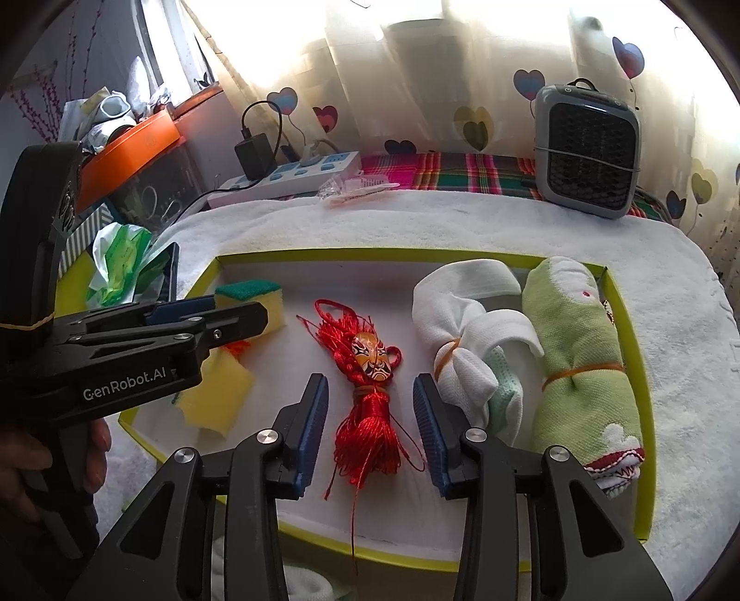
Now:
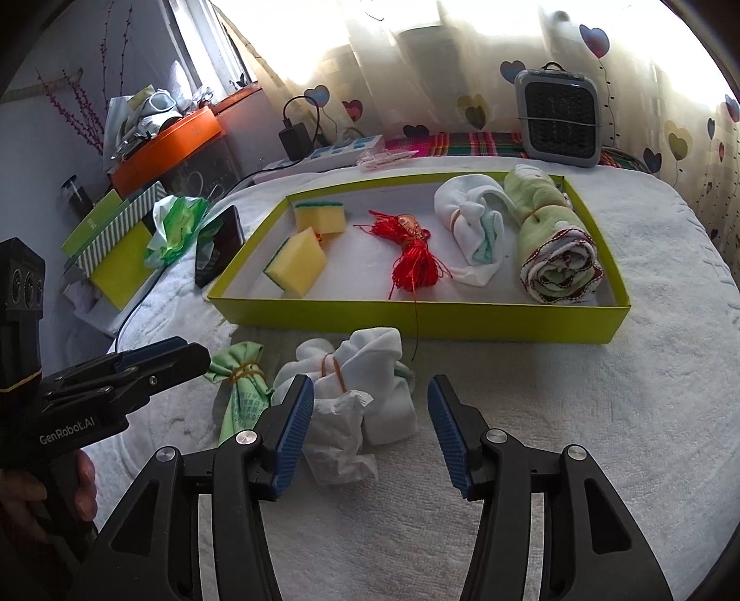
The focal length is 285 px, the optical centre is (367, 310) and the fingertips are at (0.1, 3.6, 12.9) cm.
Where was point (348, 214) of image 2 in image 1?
[291, 294]
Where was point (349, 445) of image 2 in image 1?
out of view
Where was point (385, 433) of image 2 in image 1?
out of view
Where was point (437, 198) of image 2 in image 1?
[417, 300]
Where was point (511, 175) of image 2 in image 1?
[541, 275]
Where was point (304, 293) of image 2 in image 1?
[226, 430]
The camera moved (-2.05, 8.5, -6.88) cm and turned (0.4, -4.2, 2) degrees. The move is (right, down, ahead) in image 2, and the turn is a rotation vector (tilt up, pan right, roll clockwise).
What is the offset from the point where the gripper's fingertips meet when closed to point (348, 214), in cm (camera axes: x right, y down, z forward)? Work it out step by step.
In image 1: (291, 294)
Lens distortion: small
Corrected for the turn = (291, 294) rotated by (-0.4, 4.2, -2) degrees = (313, 299)
Shift in y = 299 − 214 = 85 px
Pixels from centre = 299 − 310 = -11 px
Depth = (focal length × move down − pixels from centre × move ahead) / shift = (285 × 8.5 − (-11) × (-6.88)) / 85 = (2422.5 − 75.68) / 85 = 2346.82 / 85 = 27.6 cm
Right of the camera ≈ -1.9 cm
Down from the camera ≈ -9.6 cm
From the fingertips = (right, down, depth) − fingertips = (-1.9, -9.6, 27.6) − (0.1, 3.6, 12.9) = (-2.0, -13.2, 14.7) cm
Between the fingers? no
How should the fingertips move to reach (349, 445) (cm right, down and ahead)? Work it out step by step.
In image 1: out of view, so can't triangulate
Depth by eye ≈ 11.2 cm
Right of the camera ≈ -0.8 cm
Down from the camera ≈ 5.8 cm
From the fingertips = (right, down, depth) − fingertips = (-0.8, 5.8, 11.2) − (0.1, 3.6, 12.9) = (-0.9, 2.2, -1.7) cm
Between the fingers? maybe
